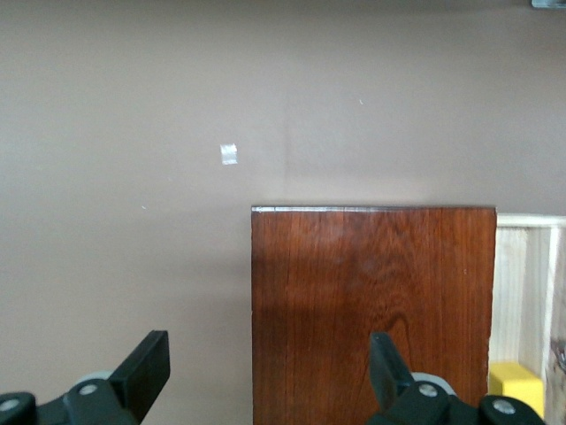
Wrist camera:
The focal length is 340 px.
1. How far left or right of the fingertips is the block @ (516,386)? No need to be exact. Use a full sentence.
The sideways correction needed to align the end effector with the block @ (516,386) is 0.29 meters to the right.
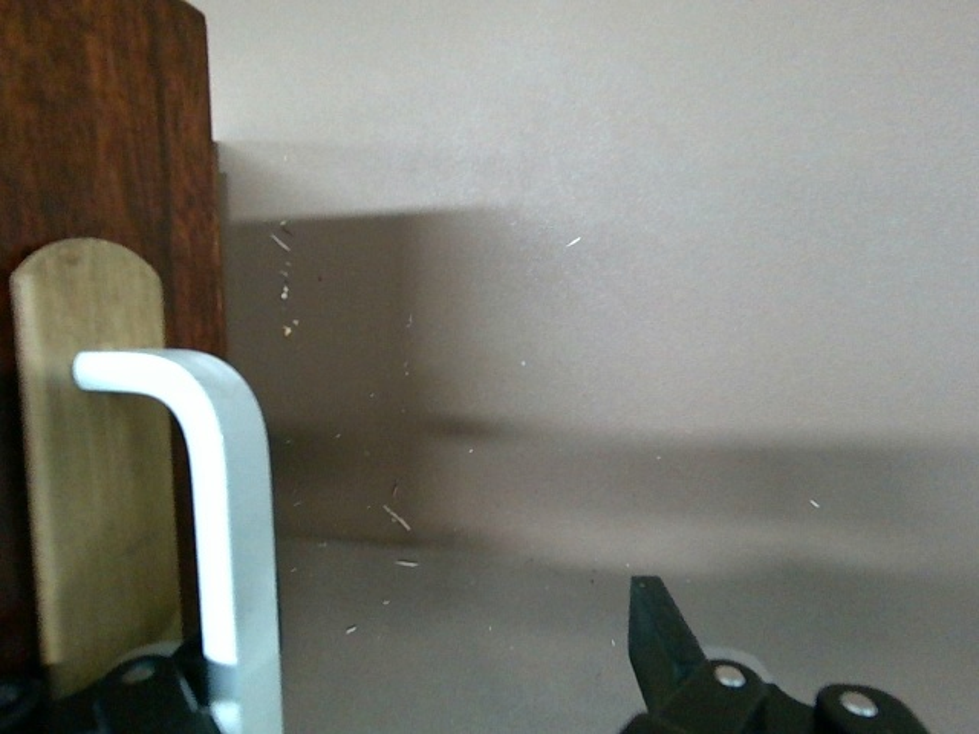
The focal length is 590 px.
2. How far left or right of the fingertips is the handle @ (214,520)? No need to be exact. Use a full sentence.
The sideways correction needed to align the end effector with the handle @ (214,520) is 0.04 meters to the left.
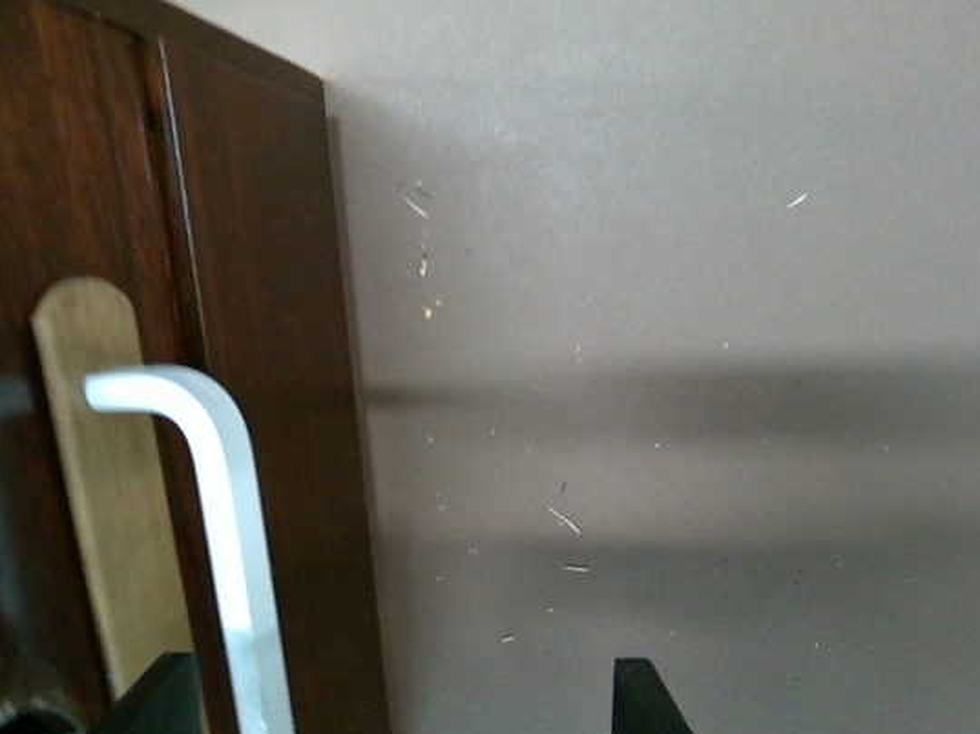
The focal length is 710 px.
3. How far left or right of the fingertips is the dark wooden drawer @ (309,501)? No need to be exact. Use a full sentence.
The sideways correction needed to align the end effector with the dark wooden drawer @ (309,501) is 0.04 meters to the left.
